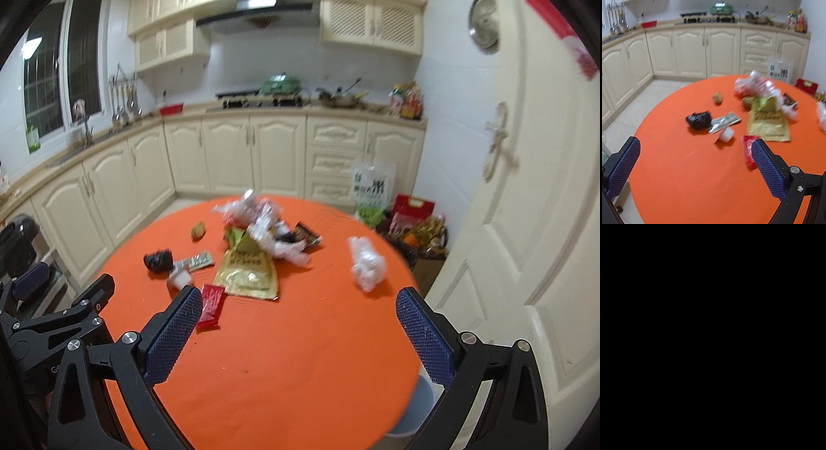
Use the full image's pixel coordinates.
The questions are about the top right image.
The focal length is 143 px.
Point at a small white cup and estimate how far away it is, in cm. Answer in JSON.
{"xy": [727, 134], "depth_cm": 33.2}
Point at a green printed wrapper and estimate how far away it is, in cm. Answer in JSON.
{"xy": [724, 120], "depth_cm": 39.2}
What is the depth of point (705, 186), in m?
0.245
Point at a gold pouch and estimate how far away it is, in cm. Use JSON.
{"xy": [767, 122], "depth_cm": 34.9}
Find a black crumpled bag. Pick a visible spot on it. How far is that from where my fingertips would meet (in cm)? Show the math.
Where the fingertips would meet: pixel (694, 132), depth ≈ 13.1 cm
Black crumpled bag: pixel (698, 119), depth ≈ 36.9 cm
Ahead = object depth - fingertip depth = 36.9 - 13.1 = 23.8 cm
Right of the fingertips ≈ 1.0 cm
Down from the fingertips ≈ 2.8 cm
Total distance = √(ahead² + right² + down²) = √(23.8² + 1.0² + 2.8²) = 24.0 cm
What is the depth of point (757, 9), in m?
1.563
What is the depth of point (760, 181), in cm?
23.4
